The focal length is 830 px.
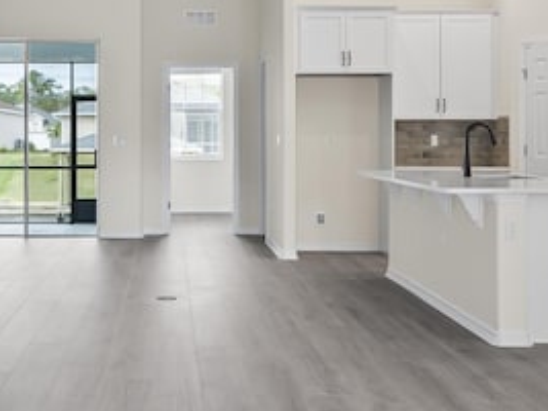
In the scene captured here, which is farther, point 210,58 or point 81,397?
point 210,58

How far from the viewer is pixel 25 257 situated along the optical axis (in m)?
8.18

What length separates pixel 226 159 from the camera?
12898 mm

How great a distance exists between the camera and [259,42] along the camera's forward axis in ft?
33.7

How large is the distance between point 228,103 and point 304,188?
12.5 feet

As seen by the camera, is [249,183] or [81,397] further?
[249,183]

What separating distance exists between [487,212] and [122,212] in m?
5.68

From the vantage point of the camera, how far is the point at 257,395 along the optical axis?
397 cm

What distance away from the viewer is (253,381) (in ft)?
13.8

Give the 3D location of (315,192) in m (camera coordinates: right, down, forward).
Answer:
(0.43, -0.15, 9.29)

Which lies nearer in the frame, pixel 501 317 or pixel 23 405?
pixel 23 405

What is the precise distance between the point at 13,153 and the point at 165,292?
4.16 metres

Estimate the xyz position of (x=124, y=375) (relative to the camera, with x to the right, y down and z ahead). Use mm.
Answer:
(-764, 859, 4217)

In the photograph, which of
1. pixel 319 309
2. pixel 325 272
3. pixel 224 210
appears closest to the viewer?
pixel 319 309

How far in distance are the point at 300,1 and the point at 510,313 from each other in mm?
4823

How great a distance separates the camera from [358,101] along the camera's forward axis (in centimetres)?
916

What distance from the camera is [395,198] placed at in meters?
7.08

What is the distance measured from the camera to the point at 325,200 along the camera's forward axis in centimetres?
931

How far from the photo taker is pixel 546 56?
824 centimetres

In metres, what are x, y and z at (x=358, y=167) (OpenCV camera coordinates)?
(0.89, -0.42, 9.26)

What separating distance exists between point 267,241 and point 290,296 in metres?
2.99

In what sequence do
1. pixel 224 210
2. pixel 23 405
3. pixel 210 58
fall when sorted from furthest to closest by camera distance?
1. pixel 224 210
2. pixel 210 58
3. pixel 23 405

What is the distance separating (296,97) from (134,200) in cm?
237
